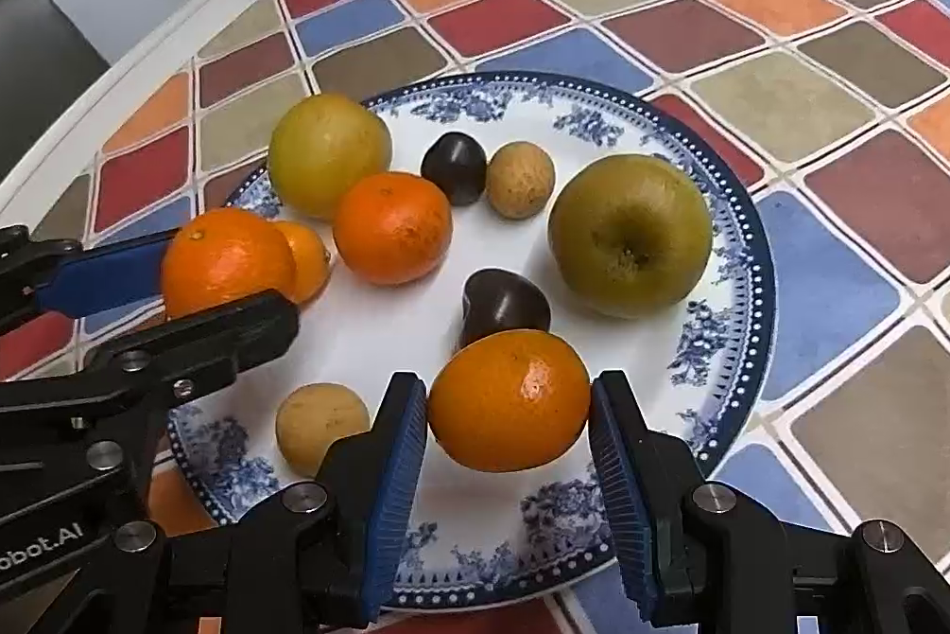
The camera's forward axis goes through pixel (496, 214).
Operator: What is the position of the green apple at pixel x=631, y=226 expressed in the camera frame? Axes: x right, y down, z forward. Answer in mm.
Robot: [34, -2, 155]
